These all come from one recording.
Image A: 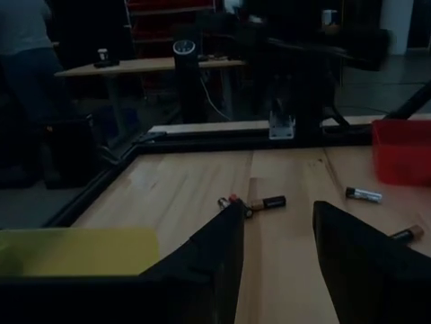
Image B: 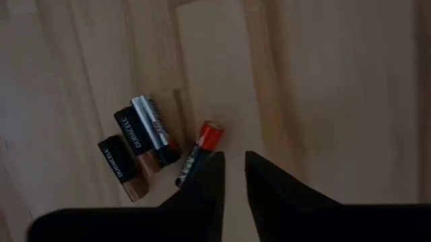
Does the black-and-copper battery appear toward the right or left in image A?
Right.

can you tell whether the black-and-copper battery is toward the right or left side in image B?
Left.

